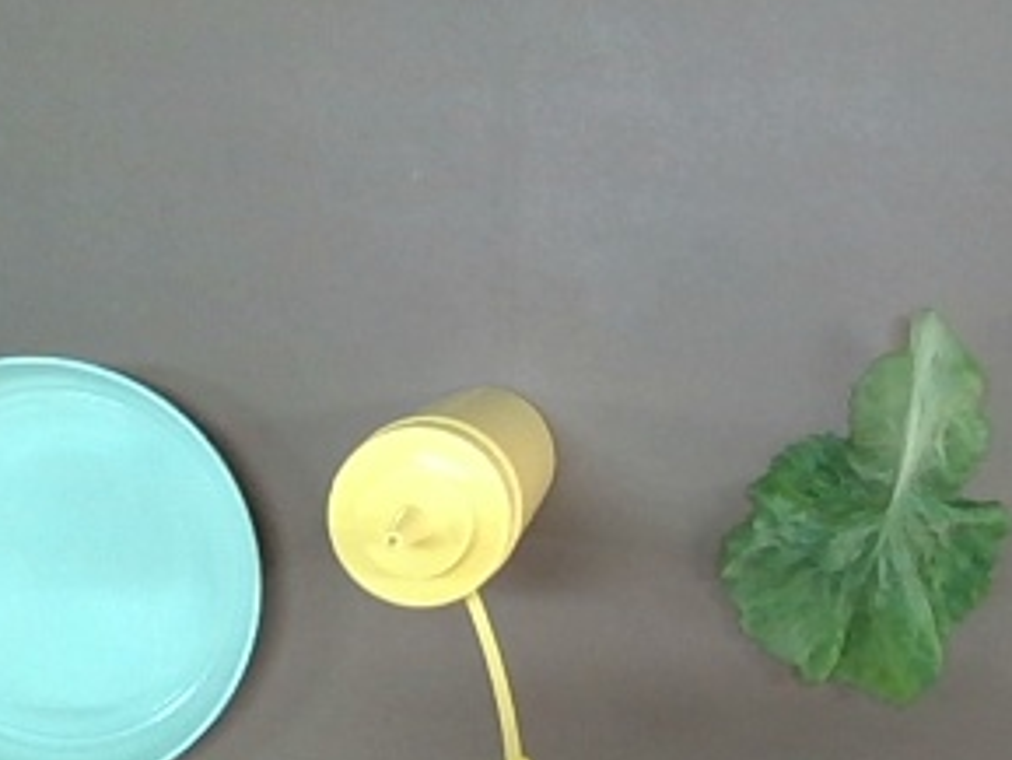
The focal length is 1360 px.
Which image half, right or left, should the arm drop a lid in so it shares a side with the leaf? right
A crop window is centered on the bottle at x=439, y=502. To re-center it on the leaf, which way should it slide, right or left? right
